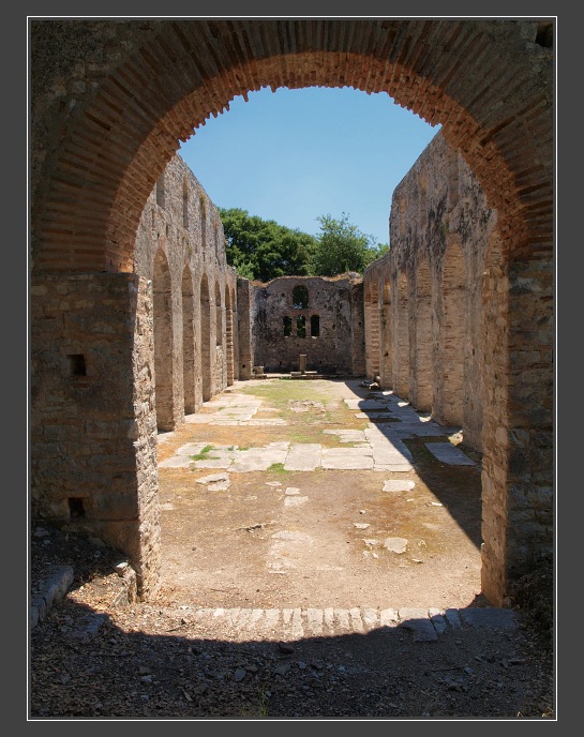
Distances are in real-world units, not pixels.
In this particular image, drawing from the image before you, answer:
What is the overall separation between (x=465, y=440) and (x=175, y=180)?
9737 millimetres

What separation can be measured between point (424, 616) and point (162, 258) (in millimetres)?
10664

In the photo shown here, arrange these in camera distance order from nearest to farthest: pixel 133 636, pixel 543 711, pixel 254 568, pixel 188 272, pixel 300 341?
1. pixel 543 711
2. pixel 133 636
3. pixel 254 568
4. pixel 188 272
5. pixel 300 341

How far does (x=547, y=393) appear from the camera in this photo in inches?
166

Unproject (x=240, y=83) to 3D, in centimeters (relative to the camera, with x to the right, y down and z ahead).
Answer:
(-43, -240, 448)

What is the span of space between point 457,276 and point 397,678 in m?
10.3

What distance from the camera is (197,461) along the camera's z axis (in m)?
9.95

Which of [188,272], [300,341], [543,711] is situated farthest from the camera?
[300,341]

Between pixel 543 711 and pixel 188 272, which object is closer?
pixel 543 711

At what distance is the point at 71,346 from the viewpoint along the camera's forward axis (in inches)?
178

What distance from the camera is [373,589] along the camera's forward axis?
16.9ft

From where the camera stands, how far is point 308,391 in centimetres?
2134

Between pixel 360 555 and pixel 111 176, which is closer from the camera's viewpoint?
pixel 111 176

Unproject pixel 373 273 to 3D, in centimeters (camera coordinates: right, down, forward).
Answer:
(358, -417, 2336)

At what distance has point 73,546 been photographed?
4516 millimetres

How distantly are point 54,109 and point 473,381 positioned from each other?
28.4 ft

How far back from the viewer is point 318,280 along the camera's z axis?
30.7 m

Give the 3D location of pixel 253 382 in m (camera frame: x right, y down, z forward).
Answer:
(-1.83, 0.68, 25.16)

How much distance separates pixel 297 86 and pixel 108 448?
3563 mm

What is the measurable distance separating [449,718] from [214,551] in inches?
141

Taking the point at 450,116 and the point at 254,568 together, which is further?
the point at 254,568

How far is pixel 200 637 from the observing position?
3.90 meters

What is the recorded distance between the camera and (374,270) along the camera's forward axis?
23.0 m
